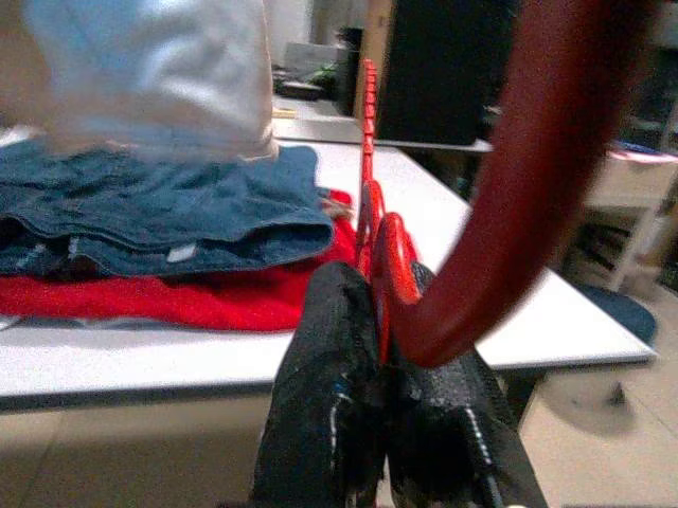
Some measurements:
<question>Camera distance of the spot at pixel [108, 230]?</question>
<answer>~34.0 centimeters</answer>
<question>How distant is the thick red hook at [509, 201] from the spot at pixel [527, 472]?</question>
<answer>~3.8 centimeters</answer>
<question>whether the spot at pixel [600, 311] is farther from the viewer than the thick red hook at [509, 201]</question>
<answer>yes</answer>
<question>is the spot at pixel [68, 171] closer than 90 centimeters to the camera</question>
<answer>yes</answer>
